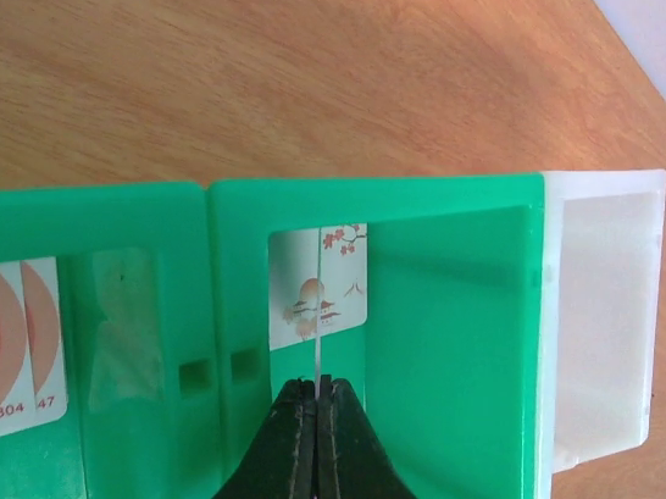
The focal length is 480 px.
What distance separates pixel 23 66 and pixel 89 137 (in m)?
0.025

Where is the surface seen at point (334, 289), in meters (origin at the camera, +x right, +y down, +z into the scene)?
(0.001, 0.017, 0.199)

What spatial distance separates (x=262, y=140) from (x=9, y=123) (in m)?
0.082

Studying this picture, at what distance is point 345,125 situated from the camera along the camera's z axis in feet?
0.670

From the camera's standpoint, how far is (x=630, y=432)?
25.5cm

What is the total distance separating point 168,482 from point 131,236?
0.046m

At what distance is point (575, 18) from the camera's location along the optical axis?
32.6 cm

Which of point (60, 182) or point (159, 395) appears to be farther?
point (60, 182)

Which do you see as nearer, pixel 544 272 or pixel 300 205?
pixel 300 205

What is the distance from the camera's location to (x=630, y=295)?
24.8 cm

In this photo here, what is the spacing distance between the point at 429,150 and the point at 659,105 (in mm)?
333

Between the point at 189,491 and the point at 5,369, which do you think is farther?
the point at 5,369

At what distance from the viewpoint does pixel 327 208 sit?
0.326ft

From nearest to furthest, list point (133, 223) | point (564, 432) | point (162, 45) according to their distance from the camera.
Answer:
point (133, 223), point (162, 45), point (564, 432)

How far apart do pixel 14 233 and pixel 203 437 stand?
0.156 ft

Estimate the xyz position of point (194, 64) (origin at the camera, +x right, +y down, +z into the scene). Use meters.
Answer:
(-0.047, -0.063, 0.158)

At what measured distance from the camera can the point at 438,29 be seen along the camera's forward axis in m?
0.237

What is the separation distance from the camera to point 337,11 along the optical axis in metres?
0.195

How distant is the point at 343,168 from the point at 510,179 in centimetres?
7.9

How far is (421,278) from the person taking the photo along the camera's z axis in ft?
0.635

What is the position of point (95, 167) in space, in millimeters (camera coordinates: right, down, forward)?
(-73, -25, 142)

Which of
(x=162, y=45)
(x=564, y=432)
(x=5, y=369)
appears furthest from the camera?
(x=564, y=432)

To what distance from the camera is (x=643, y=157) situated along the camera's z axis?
43.1 cm
